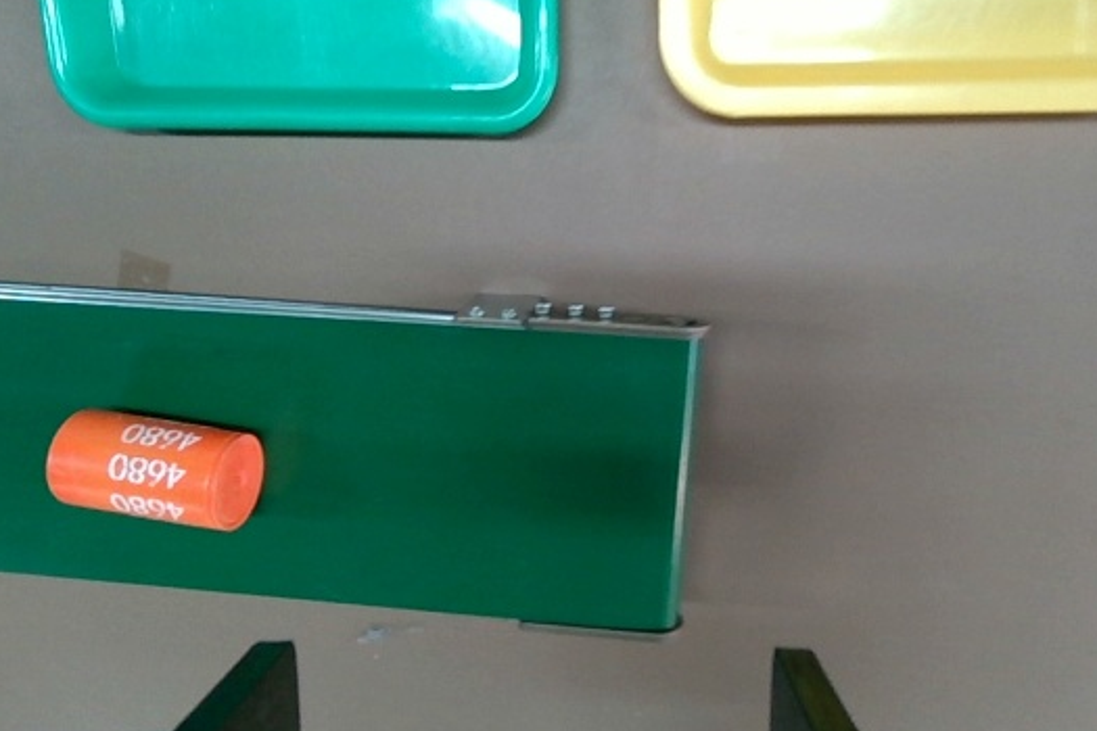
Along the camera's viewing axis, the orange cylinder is 36.3 cm out.
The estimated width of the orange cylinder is 4.4 cm.
